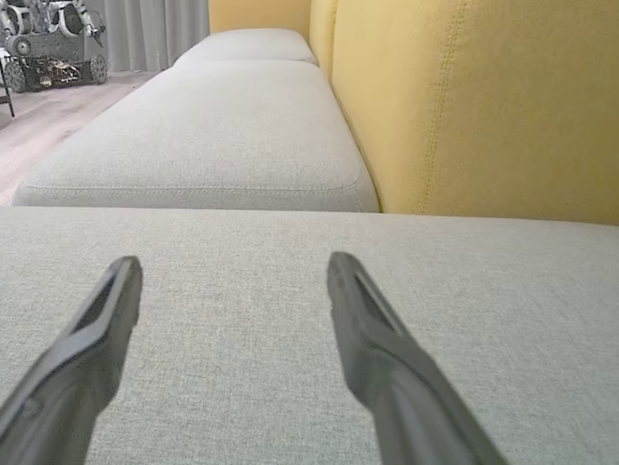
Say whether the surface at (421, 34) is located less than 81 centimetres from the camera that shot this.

Yes.

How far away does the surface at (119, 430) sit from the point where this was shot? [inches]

Roughly 8.9 inches.

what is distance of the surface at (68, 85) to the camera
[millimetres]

Roughly 3055 millimetres.

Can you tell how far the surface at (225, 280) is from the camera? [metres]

Roughly 0.346 metres.

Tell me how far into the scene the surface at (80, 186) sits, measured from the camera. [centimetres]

Roughly 63.3 centimetres.

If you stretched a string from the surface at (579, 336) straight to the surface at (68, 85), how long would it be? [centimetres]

Roughly 349.7 centimetres.

